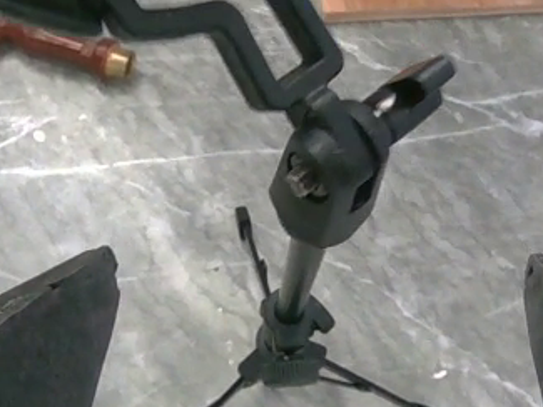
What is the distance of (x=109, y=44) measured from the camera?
474mm

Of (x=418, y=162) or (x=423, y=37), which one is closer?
(x=418, y=162)

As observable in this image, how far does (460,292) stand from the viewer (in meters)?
0.449

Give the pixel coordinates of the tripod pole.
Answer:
[301, 267]

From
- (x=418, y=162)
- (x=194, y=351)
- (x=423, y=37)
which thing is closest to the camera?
(x=194, y=351)

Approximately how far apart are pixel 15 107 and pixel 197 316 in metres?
0.182

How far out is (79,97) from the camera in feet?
1.599

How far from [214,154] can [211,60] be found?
70mm

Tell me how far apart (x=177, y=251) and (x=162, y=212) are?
1.06 inches

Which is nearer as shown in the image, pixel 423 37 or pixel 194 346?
pixel 194 346

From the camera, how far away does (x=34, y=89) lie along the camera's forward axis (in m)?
0.489

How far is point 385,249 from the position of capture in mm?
457

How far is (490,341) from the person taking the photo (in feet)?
1.441

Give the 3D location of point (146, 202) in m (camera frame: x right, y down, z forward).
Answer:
(-0.077, -0.001, 0.464)

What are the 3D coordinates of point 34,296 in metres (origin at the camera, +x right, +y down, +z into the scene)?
(-0.037, 0.015, 0.119)

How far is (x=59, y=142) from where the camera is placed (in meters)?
0.476

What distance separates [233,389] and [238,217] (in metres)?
0.112

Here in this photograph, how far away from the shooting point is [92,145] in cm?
47.6
